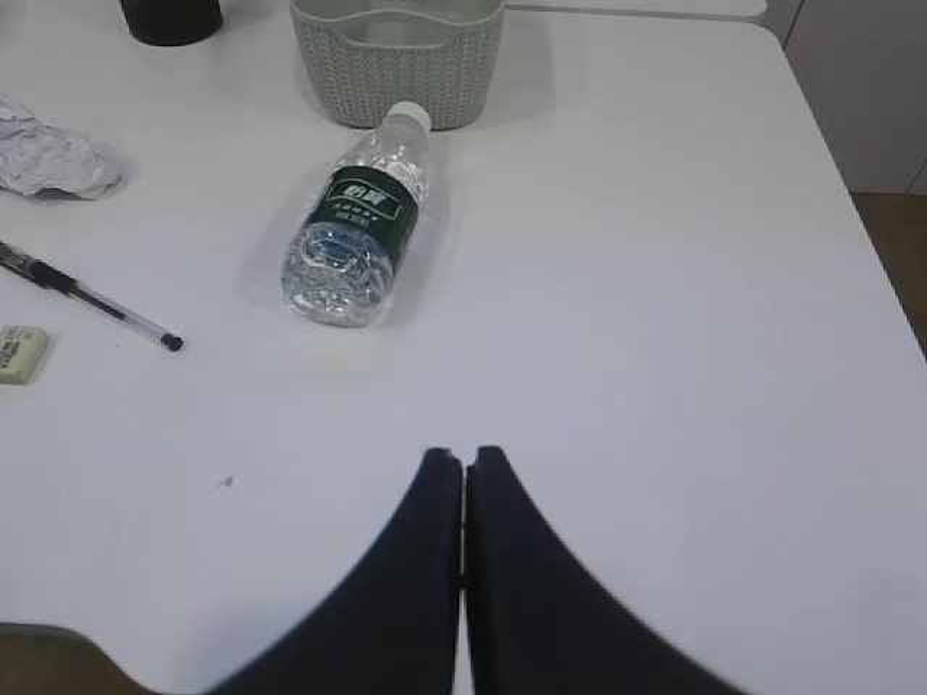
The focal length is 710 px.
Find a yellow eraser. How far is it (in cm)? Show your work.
Pixel: (22, 354)
Opposite edges: (25, 326), (25, 384)
Span in pixels = 384 - 326 = 58 px
Physical span: about 3.3 cm
Depth = focal length * physical span / span in pixels = 710 * 3.3 / 58 = 40.4 cm
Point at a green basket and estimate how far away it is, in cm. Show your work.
Pixel: (400, 65)
Opposite edges: (303, 65), (494, 65)
Span in pixels = 494 - 303 = 191 px
Physical span: about 13.9 cm
Depth = focal length * physical span / span in pixels = 710 * 13.9 / 191 = 51.7 cm
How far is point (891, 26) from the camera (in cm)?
125.3
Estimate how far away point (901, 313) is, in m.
0.445
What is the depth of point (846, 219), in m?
0.498
